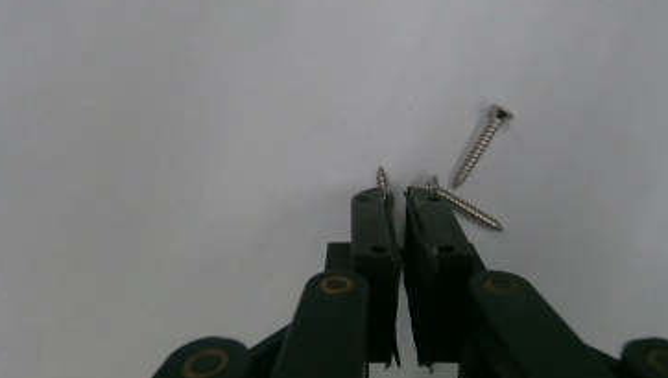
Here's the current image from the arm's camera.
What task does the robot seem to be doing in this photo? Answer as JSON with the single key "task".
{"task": "picking up screws from a flat surface"}

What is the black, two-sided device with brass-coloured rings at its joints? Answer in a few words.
a robot gripper

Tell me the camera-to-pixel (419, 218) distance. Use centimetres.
8.2 cm

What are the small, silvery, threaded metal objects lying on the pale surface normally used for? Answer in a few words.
fastening things together

